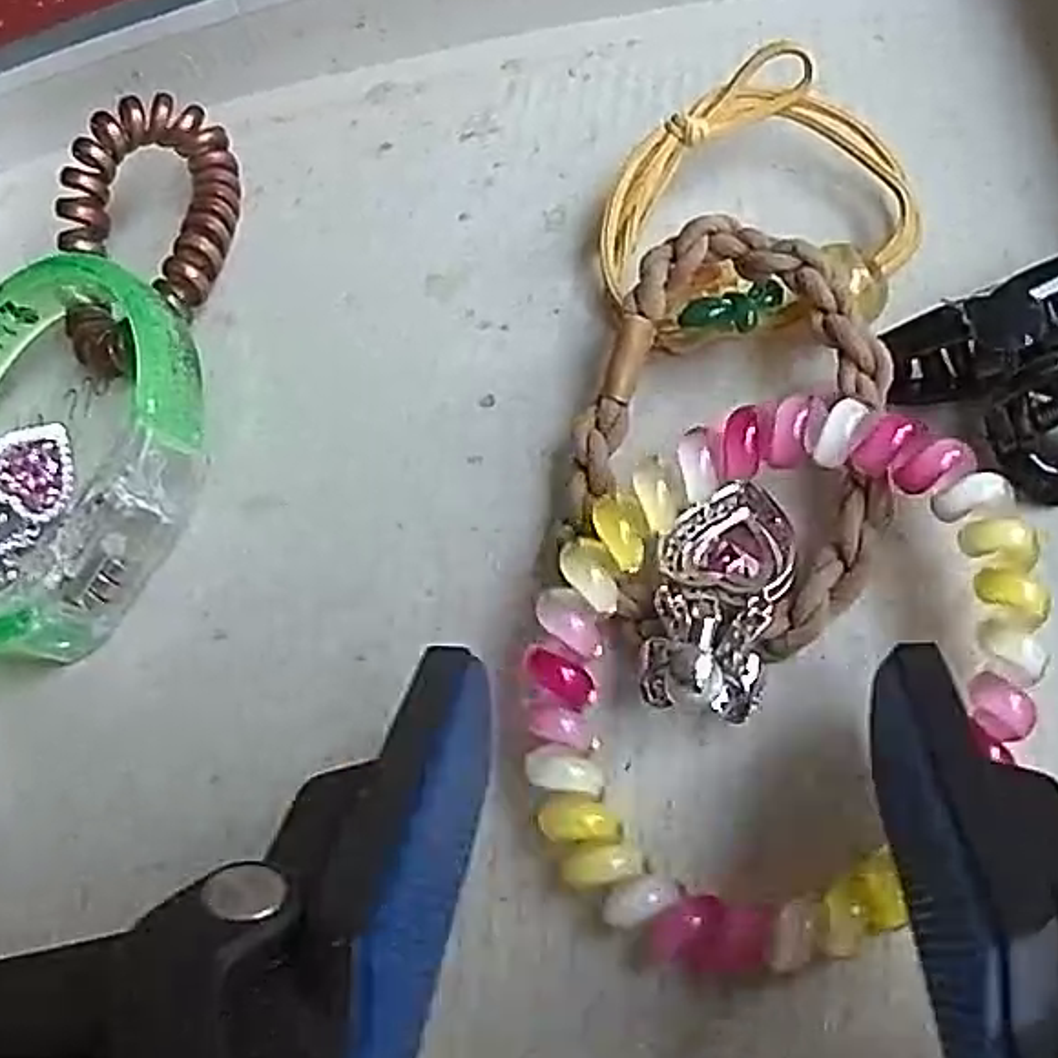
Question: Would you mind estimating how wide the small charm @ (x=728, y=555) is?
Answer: roughly 1.6cm

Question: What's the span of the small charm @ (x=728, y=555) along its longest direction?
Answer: roughly 2.8cm

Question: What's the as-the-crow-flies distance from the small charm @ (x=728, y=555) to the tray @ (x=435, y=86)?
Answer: roughly 13.2cm

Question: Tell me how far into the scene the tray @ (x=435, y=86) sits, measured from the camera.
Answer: roughly 22.5cm

